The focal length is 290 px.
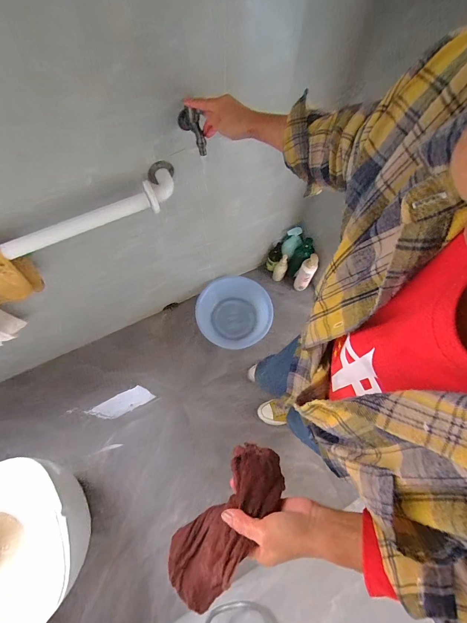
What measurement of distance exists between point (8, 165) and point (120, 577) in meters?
1.373

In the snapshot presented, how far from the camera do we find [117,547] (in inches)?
44.66

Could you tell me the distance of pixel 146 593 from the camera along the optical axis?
1060 millimetres

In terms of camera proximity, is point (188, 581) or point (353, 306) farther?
point (188, 581)

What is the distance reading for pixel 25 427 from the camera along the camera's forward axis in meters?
1.261

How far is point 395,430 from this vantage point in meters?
0.181

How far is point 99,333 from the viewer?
1350mm

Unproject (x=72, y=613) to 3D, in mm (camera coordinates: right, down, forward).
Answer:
(-596, 1116, 1089)

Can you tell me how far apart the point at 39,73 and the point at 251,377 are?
112.5 cm

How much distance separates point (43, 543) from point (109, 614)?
21.80 inches

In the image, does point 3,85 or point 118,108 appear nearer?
point 3,85

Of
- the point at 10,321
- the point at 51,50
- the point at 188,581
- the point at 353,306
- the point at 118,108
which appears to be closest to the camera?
the point at 353,306

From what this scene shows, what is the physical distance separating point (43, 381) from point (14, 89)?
3.833 feet

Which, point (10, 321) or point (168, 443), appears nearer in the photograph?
point (10, 321)

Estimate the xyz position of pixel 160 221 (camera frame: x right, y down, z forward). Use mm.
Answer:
(-217, -269, 880)

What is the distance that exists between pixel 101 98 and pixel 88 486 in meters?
1.319

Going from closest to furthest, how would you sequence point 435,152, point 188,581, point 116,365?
point 435,152 → point 188,581 → point 116,365

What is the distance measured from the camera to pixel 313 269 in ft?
4.317

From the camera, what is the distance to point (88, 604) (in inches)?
42.64

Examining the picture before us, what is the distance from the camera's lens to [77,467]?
1165 millimetres

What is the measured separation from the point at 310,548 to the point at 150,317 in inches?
47.60

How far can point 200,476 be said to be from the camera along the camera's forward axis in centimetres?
119.6

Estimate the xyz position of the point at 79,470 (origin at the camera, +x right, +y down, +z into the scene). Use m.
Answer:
(-0.606, 0.627, 1.164)
